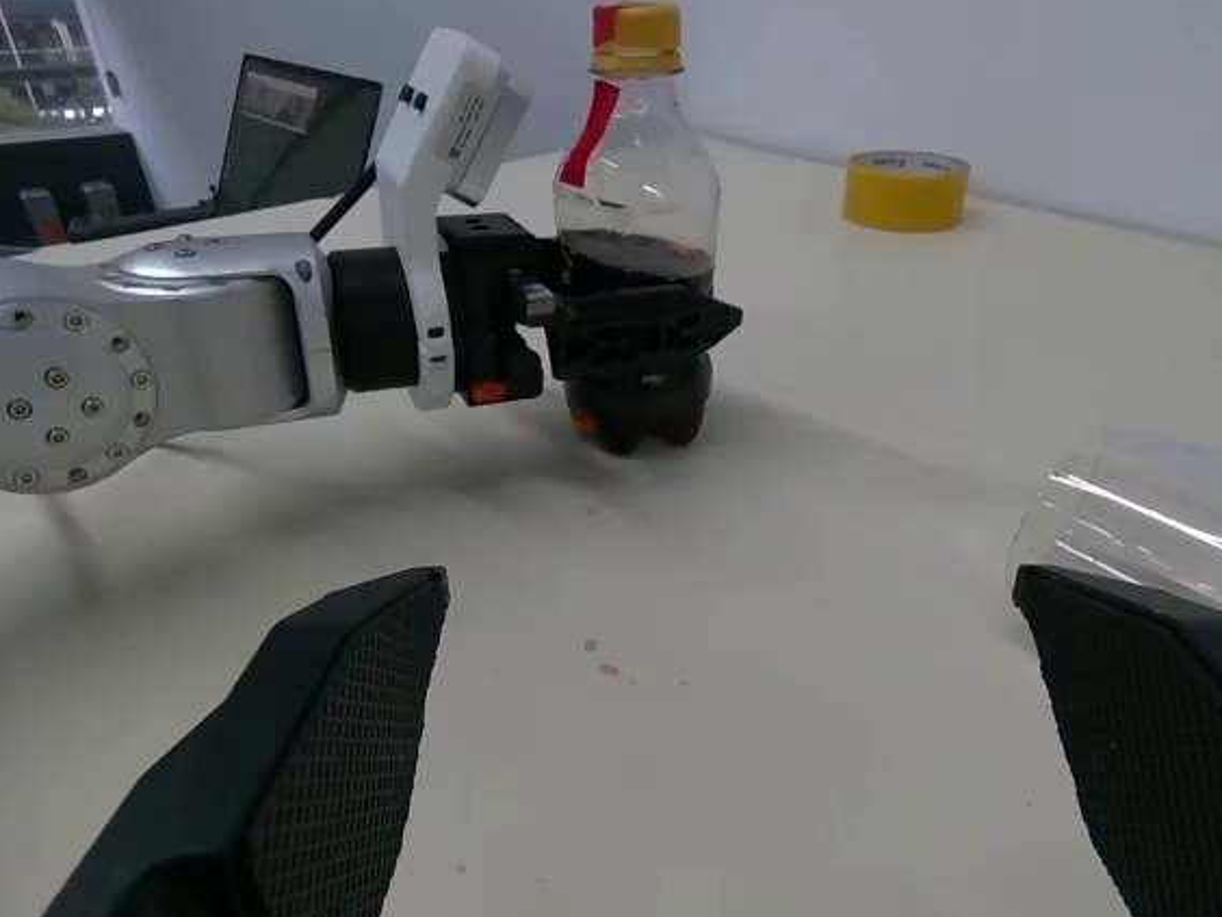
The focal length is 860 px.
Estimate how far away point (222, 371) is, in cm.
27.8
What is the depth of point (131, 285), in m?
0.26
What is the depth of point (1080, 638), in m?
0.09
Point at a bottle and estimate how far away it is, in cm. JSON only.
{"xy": [640, 181], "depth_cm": 31.3}
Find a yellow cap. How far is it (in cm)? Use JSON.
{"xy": [635, 33], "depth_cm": 29.3}
